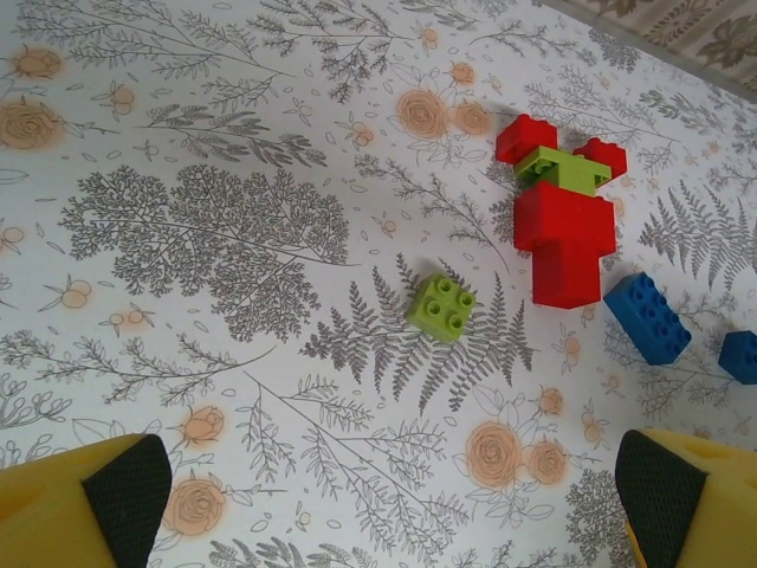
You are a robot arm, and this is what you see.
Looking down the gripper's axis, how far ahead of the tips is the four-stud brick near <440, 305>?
174 mm.
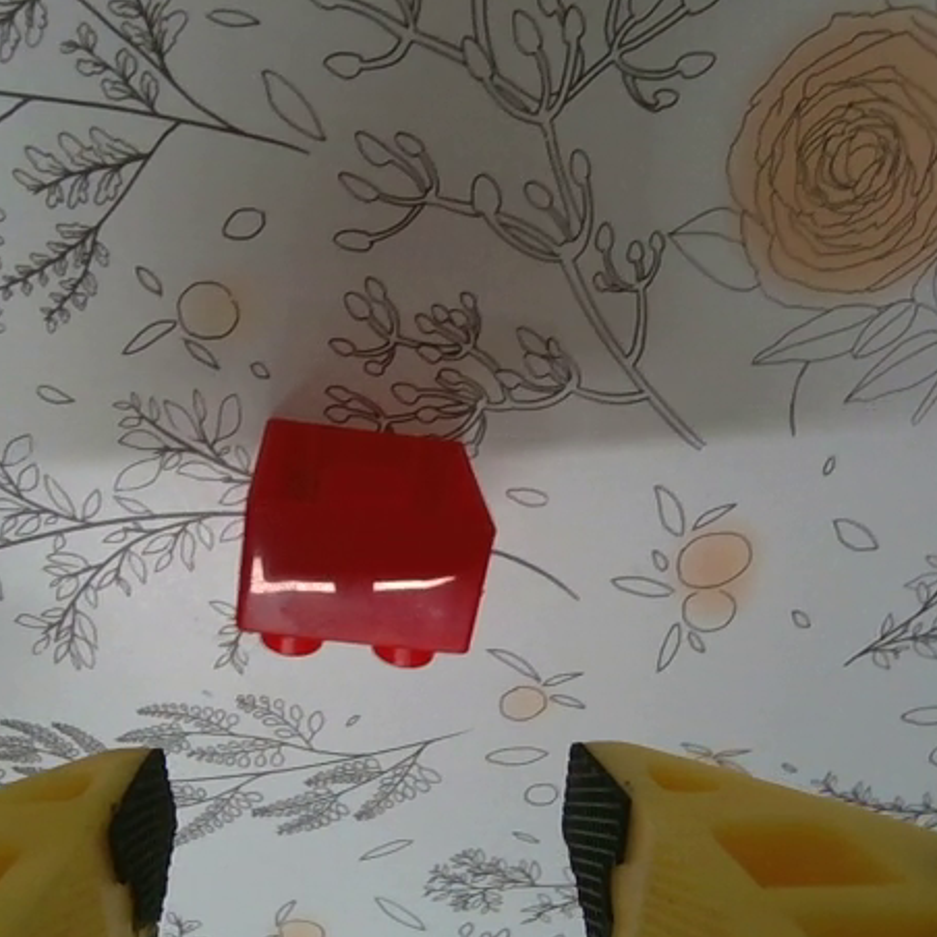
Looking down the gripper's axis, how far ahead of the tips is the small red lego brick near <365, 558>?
17 mm.
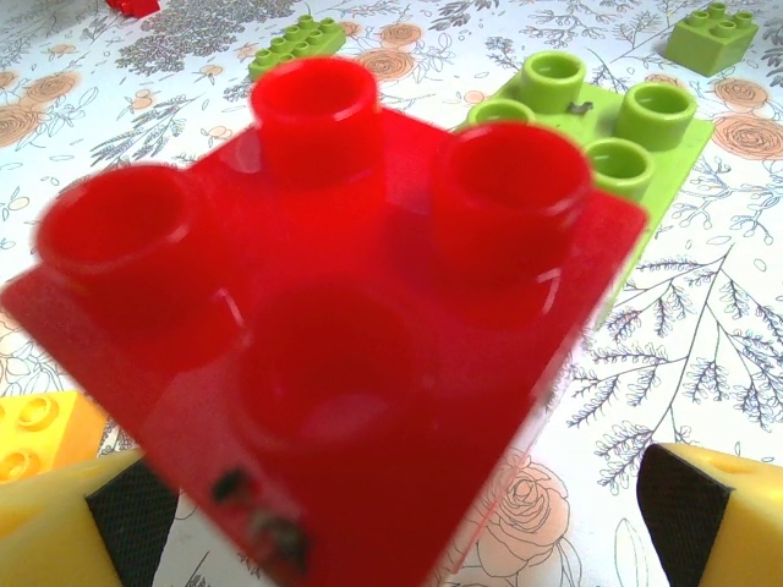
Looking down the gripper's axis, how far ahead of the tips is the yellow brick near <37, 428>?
36 mm.
